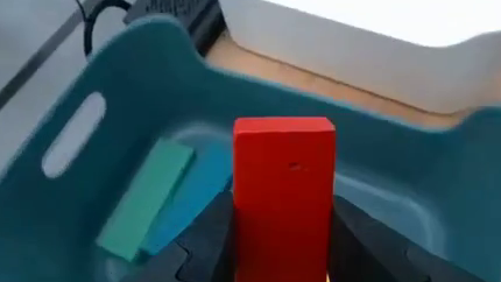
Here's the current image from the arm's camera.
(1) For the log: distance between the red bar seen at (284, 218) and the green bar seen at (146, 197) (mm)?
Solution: 139 millimeters
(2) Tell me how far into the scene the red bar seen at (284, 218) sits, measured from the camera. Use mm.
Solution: 94 millimeters
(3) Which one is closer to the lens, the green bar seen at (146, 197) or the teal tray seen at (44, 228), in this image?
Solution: the teal tray
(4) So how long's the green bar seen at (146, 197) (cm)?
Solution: 7.2 centimeters
